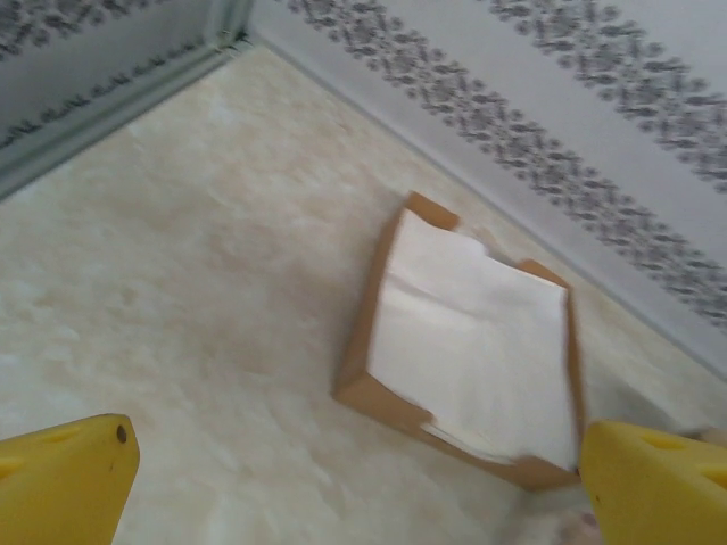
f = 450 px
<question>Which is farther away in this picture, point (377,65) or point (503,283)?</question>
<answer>point (377,65)</answer>
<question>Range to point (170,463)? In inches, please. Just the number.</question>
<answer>10.6</answer>
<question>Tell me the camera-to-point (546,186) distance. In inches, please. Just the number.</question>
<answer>23.2</answer>
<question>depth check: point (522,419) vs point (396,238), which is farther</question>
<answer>point (396,238)</answer>
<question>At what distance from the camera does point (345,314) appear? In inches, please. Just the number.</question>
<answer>15.4</answer>
